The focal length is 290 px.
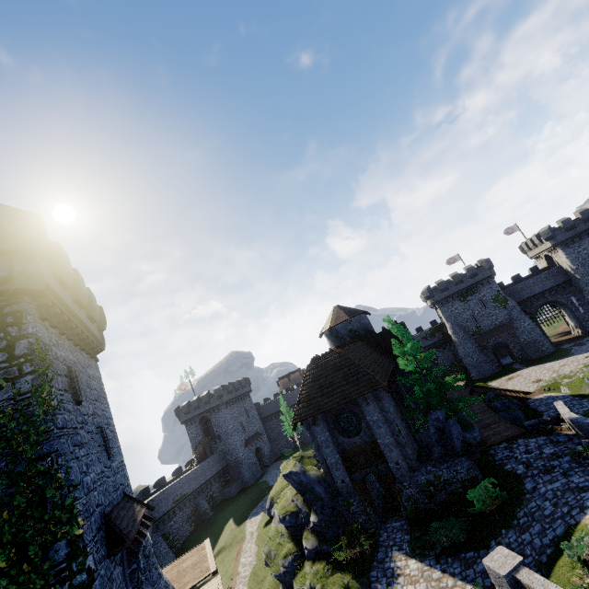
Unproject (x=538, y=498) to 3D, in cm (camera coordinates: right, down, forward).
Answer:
(1079, 900, 1301)

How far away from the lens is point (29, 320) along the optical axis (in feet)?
33.9

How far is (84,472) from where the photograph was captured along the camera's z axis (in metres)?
10.4

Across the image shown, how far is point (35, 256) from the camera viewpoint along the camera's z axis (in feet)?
36.0

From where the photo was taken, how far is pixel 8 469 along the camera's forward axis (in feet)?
28.2

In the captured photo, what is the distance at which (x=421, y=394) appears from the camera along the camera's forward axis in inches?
781

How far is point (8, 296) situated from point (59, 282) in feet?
9.42

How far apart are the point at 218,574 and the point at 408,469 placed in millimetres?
11787

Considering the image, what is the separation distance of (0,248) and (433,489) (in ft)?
76.6

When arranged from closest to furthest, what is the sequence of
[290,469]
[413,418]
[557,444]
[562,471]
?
[562,471] → [557,444] → [290,469] → [413,418]

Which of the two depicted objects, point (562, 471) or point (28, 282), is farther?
point (562, 471)

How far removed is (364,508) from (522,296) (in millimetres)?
48473

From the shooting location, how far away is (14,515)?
8.21 meters

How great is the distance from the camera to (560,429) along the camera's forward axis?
1642 centimetres

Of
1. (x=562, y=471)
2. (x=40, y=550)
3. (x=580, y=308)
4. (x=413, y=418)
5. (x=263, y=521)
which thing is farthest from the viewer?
(x=580, y=308)

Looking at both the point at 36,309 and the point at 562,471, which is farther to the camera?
the point at 562,471

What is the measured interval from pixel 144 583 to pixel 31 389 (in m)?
10.7

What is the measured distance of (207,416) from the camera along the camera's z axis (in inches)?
2162

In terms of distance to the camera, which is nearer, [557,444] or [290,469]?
[557,444]

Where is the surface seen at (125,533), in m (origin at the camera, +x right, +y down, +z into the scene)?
(-6.16, 8.72, 10.75)

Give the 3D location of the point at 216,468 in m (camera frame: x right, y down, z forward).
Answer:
(-13.15, 29.48, 49.78)

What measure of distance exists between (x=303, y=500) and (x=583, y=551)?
596 inches

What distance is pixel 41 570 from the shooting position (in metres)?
8.00
